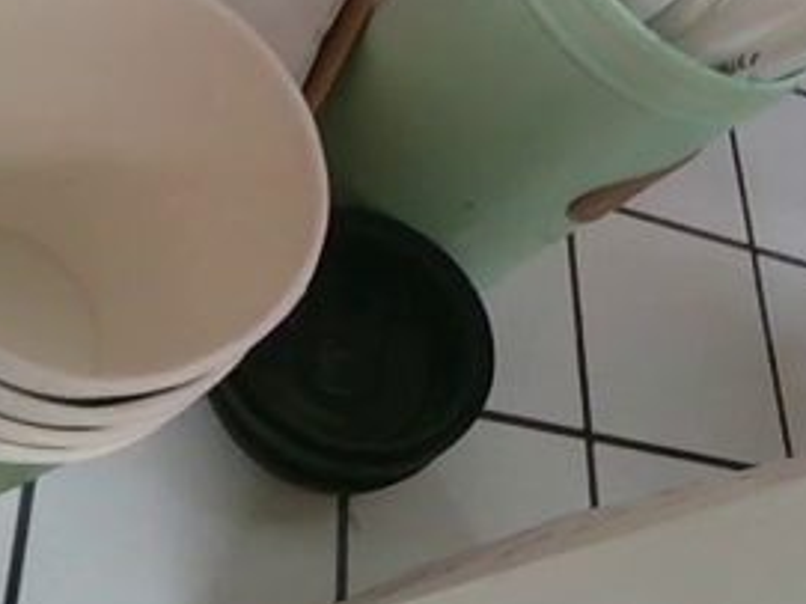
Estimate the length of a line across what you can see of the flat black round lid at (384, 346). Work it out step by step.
True size ≈ 8.8 cm
Edge pixels: (290, 484), (447, 256)
Apparent size = √((447 − 290)² + (484 − 256)²) = 277 px
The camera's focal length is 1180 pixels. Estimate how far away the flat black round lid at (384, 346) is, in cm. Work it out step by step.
Depth = focal length × true size ÷ apparent size = 1180 × 8.8 ÷ 277 = 37.5 cm
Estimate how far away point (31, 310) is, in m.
0.30
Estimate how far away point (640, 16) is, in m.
0.31
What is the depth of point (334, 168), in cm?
40.3
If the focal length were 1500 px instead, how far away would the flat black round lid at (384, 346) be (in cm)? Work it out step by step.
Depth = focal length × true size ÷ apparent size = 1500 × 8.8 ÷ 277 = 47.7 cm
